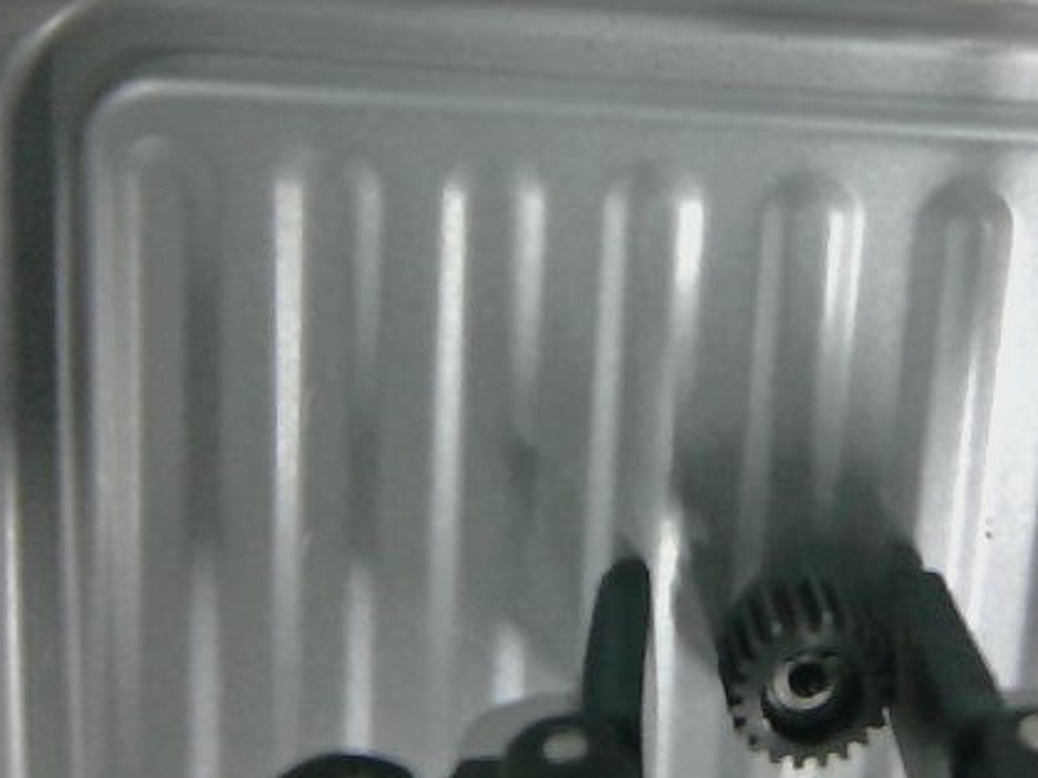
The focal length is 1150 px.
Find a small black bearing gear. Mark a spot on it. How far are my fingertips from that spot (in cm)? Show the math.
Where the fingertips would meet: pixel (768, 643), depth ≈ 16.0 cm
Small black bearing gear: pixel (803, 655), depth ≈ 14.3 cm
Ahead = object depth − fingertip depth = 14.3 − 16.0 = -1.7 cm
Right of the fingertips ≈ 0.3 cm
Down from the fingertips ≈ -0.5 cm
Straight-line distance = √(ahead² + right² + down²) = √((-1.7)² + 0.3² + (-0.5)²) = 1.8 cm
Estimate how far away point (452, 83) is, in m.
0.14
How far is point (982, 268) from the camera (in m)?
0.15
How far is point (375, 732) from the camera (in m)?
0.15
